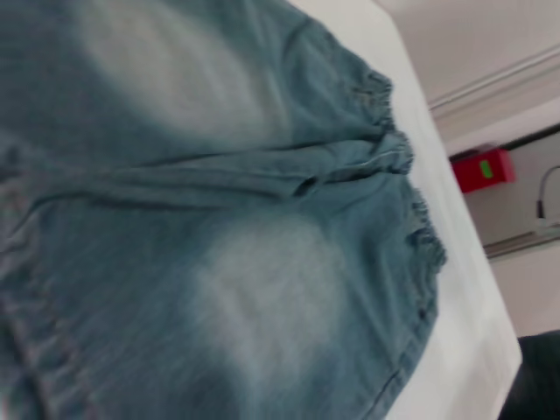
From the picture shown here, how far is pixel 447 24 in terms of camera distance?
968 millimetres

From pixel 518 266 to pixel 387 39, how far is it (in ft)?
5.929

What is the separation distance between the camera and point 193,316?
0.819ft

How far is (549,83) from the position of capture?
5.671 ft

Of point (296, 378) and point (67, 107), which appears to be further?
point (296, 378)

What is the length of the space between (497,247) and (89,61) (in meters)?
2.446

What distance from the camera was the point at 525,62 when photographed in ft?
4.383

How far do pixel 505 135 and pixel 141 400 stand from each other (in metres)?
2.130

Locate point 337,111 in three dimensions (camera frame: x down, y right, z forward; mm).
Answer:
(-88, 55, 467)

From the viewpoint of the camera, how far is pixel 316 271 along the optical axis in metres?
0.356

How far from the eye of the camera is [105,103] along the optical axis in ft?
0.838

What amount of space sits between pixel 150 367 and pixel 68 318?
4.2 cm

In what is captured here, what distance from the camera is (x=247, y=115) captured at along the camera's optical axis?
1.172 ft

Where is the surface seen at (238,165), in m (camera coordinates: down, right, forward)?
(-0.023, -0.018, 0.265)

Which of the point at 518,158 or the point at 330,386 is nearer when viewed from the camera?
the point at 330,386

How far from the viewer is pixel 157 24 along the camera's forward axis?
1.027 feet

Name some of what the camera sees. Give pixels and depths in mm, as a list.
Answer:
- red box [483, 169]: 2393 mm

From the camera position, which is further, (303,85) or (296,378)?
(303,85)
